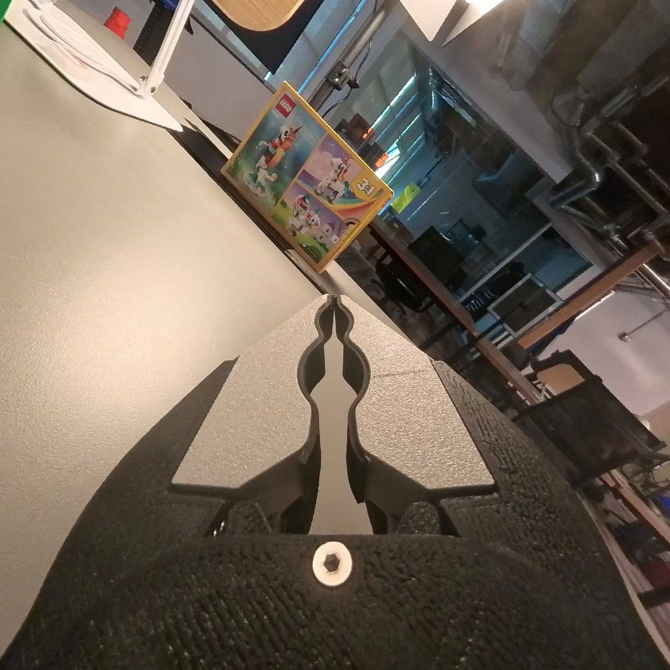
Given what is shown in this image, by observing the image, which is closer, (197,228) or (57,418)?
(57,418)

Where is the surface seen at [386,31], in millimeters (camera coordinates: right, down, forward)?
(662, -3818, 4193)

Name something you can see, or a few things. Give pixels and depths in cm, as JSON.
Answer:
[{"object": "yellow-bordered cardboard lego box", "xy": [307, 181], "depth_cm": 43.7}, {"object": "white stand", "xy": [173, 34], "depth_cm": 38.8}, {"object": "plain grey table", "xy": [61, 251], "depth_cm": 17.9}]

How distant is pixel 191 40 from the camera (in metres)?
2.82

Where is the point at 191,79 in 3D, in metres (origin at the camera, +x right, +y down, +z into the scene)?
(-1.345, -2.405, 3.146)

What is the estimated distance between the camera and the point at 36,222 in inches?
7.11

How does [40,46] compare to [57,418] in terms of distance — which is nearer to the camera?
[57,418]

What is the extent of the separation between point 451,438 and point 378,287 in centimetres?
404.5

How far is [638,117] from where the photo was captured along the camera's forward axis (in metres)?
3.37

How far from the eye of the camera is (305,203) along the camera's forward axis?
44.5cm

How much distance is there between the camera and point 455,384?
0.09m

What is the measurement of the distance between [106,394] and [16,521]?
0.05 metres

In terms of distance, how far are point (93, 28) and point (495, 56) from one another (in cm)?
474.2

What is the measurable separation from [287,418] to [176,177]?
0.36 m

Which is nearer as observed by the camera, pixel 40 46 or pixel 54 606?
pixel 54 606

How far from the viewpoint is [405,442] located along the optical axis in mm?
73

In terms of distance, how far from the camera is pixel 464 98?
430.8 centimetres

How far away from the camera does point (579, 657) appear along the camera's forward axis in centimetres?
4.2
